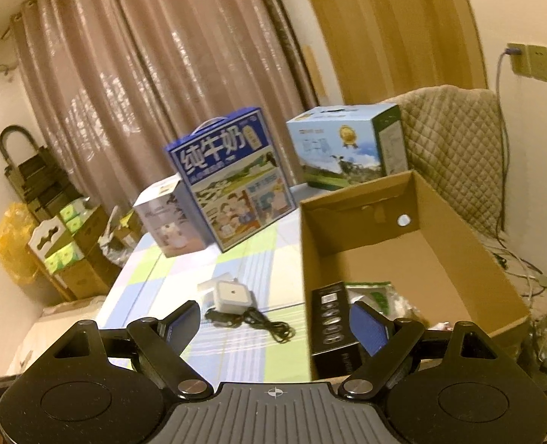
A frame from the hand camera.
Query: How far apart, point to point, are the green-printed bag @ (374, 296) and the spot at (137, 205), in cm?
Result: roughly 57.7 centimetres
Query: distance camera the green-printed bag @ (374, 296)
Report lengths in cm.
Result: About 36.7 centimetres from the camera.
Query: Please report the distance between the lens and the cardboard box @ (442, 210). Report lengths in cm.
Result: About 35.0 centimetres from the camera.
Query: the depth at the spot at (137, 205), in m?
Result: Depth: 0.651 metres.
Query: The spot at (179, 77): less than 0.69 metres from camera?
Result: nope
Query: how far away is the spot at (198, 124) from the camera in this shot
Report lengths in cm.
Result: Around 156.9 centimetres.
